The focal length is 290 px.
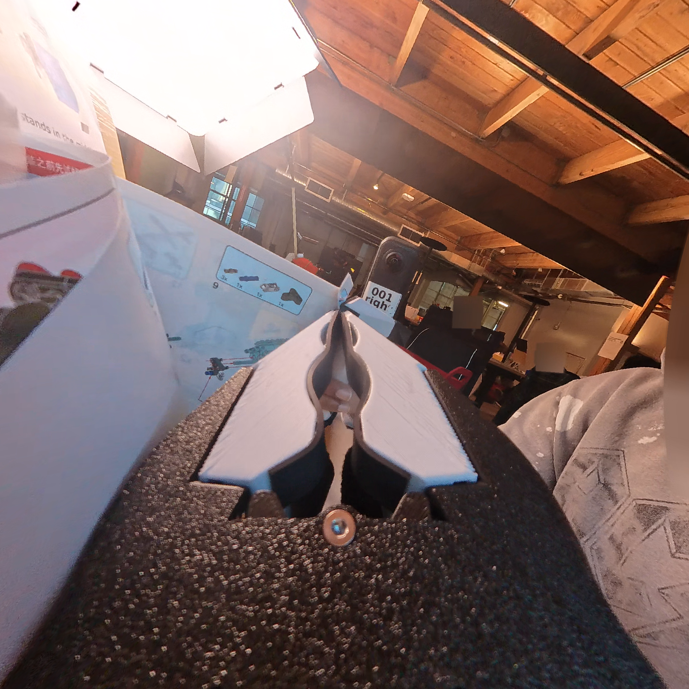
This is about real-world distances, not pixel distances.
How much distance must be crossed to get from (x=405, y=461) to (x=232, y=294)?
0.13m

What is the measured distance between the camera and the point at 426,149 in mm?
3568

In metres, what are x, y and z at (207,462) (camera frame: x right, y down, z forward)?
(-0.032, 0.027, 0.067)

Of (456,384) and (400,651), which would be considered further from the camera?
(456,384)

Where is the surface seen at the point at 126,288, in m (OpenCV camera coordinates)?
(-0.072, -0.019, 0.096)

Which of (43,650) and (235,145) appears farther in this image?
(235,145)

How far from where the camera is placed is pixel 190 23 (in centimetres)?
34.4

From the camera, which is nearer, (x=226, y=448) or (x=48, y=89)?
(x=226, y=448)

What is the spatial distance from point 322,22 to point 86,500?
4.59m

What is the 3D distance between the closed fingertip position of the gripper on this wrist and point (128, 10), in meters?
0.47

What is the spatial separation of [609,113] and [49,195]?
3.66 meters

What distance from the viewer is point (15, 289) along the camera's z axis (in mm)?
61

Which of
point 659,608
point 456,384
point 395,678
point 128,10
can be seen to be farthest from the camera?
point 456,384

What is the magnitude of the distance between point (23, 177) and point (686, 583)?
0.48 m

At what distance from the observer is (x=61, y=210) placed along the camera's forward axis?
2.99 inches

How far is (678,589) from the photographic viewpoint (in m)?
0.24

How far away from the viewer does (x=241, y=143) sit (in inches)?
18.66

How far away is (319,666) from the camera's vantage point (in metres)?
0.04

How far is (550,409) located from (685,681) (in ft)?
0.78

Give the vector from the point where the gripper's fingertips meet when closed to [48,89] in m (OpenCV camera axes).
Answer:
(-0.160, -0.123, 0.003)

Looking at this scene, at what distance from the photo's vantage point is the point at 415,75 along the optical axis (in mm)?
3301

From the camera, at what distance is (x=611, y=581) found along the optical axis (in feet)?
0.90

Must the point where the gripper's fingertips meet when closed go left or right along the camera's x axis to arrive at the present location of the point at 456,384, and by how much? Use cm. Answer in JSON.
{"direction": "right", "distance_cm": 48.1}

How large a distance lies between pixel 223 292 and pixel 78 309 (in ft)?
0.27

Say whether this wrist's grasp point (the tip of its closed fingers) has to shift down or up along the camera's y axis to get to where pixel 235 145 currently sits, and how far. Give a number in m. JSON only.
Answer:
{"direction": "up", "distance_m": 0.316}

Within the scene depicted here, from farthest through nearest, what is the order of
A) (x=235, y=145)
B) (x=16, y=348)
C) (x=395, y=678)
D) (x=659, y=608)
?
1. (x=235, y=145)
2. (x=659, y=608)
3. (x=16, y=348)
4. (x=395, y=678)

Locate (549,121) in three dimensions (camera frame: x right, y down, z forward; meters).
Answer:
(2.295, -2.500, 3.240)
